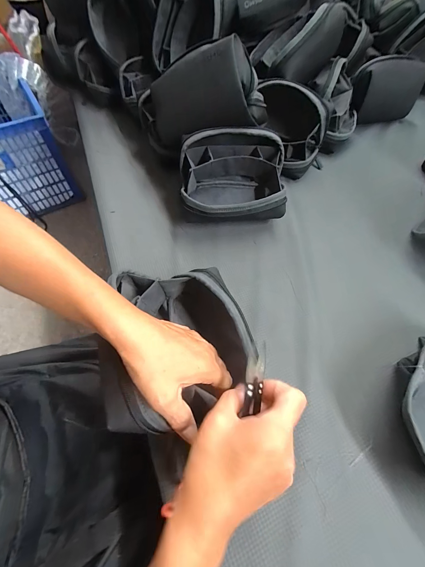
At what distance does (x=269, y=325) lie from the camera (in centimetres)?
35.5

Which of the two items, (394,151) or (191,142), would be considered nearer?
(191,142)

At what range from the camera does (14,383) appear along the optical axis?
1.270ft

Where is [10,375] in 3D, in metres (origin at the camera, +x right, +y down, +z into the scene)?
(-0.289, 0.129, 0.386)

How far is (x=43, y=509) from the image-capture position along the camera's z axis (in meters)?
0.33

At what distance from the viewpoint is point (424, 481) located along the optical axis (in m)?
0.26

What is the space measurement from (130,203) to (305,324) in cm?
36.8

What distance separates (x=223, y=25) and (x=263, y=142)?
0.27 m

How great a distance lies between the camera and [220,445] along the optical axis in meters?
0.19

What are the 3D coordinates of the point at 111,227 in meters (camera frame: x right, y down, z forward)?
(-0.173, -0.098, 0.442)

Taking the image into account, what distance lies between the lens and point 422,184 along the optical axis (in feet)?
1.64

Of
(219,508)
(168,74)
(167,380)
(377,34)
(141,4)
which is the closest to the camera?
(219,508)

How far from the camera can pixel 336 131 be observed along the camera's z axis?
19.87 inches

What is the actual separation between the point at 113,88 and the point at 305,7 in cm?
47.4

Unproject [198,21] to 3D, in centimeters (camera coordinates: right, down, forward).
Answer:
(-2.6, -48.6, 44.7)

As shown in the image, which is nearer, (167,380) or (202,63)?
(167,380)

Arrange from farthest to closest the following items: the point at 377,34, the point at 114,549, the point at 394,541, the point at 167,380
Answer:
the point at 377,34, the point at 114,549, the point at 394,541, the point at 167,380

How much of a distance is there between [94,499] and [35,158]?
6.261 feet

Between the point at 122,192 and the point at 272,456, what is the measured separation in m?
0.48

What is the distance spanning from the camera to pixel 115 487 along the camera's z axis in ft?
1.17

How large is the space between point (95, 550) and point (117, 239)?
0.40 m

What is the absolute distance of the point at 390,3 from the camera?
0.59 metres

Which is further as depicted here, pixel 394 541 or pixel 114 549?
pixel 114 549
